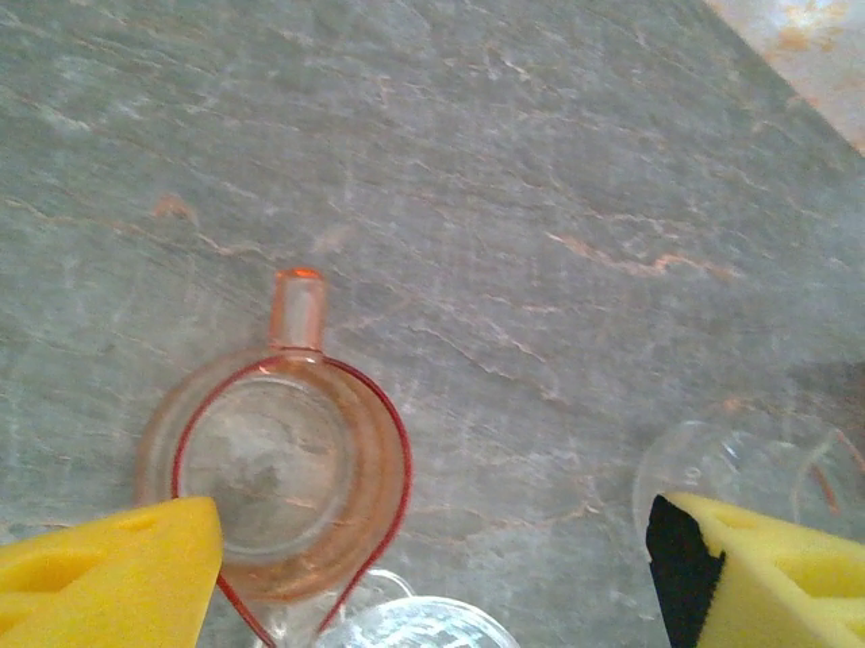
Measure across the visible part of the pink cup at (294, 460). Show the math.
Physical size ≈ 12.2 cm
Opposite edges: (196, 370), (388, 546)
Size in pixels = √((388 - 196)² + (546 - 370)²) = 260 px
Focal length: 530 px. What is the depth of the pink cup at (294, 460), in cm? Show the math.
Distance = focal length × physical size / size in pixels = 530 × 12.2 / 260 = 24.9 cm
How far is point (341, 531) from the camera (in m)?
0.251
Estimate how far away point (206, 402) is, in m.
0.235
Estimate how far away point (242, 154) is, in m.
0.269
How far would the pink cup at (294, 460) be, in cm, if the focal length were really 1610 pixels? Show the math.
Distance = focal length × physical size / size in pixels = 1610 × 12.2 / 260 = 75.5 cm
